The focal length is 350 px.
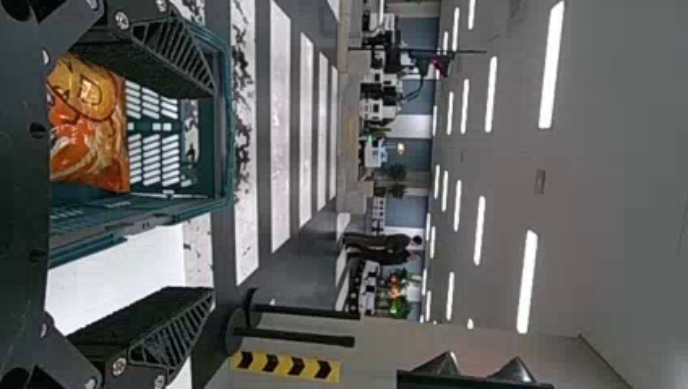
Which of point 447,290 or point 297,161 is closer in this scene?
point 297,161

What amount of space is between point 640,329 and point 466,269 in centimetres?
494.2

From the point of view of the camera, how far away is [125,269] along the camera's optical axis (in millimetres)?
491

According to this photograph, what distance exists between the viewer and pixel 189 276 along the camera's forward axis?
6.391ft

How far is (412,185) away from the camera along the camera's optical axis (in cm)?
1338.8

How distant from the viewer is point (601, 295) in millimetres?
2636

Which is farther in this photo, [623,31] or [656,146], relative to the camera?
[623,31]

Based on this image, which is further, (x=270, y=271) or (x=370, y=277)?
(x=370, y=277)

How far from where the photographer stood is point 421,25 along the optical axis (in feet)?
41.320

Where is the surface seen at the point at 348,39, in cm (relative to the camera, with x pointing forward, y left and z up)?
(611.0, -6.6, 267.3)

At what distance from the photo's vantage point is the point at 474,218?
675.7 centimetres

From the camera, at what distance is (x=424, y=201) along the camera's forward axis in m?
13.434

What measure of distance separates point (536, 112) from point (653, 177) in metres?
2.067

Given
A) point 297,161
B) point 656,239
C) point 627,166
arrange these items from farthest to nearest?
point 297,161 > point 627,166 > point 656,239

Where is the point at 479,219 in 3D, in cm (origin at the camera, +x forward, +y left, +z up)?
(630.0, -242.4, -48.1)

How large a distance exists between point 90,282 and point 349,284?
8789 mm

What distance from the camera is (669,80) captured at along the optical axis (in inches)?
82.62

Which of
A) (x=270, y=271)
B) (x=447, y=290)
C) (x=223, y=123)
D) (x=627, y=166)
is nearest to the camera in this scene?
(x=223, y=123)

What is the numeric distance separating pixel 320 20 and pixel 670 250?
433.1 centimetres

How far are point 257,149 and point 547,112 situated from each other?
3.047 meters

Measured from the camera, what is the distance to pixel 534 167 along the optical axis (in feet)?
13.197

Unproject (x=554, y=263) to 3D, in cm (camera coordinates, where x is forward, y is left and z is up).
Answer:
(339.4, -203.8, -68.7)

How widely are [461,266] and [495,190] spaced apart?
2.615 meters
